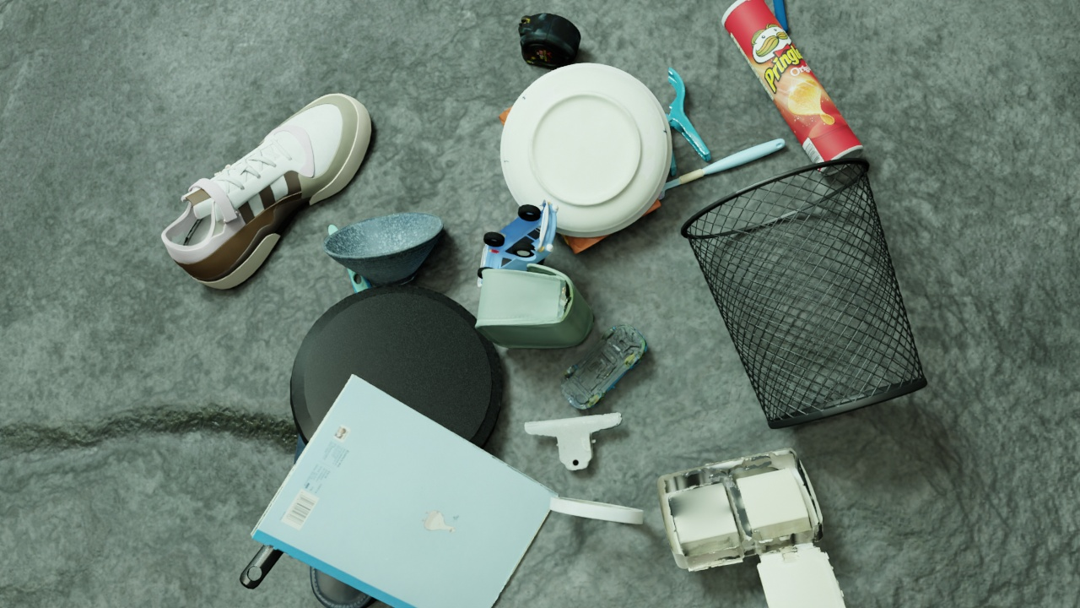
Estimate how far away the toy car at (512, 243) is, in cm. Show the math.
Opposite edges: (477, 276), (557, 212)
True span across the line of sight ≈ 10.9 cm
Apparent span = √((557 − 477)² + (276 − 212)²) = 102 px
Focal length ≈ 770 px
Distance = focal length × true span / apparent span = 770 × 10.9 / 102 = 82.3 cm
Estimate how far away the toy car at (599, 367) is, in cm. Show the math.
Opposite edges: (567, 400), (638, 331)
True span across the line of sight ≈ 10.6 cm
Apparent span = √((638 − 567)² + (400 − 331)²) = 99 px
Distance = focal length × true span / apparent span = 770 × 10.6 / 99 = 82.4 cm
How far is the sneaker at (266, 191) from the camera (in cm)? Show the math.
Opposite edges: (180, 267), (357, 100)
True span across the line of sight ≈ 28.7 cm
Apparent span = √((357 − 180)² + (267 − 100)²) = 243 px
Distance = focal length × true span / apparent span = 770 × 28.7 / 243 = 90.9 cm
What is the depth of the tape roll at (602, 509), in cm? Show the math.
Opposite edges: (549, 504), (643, 517)
True span across the line of sight ≈ 9.4 cm
Apparent span = √((643 − 549)² + (517 − 504)²) = 95 px
Distance = focal length × true span / apparent span = 770 × 9.4 / 95 = 76.2 cm
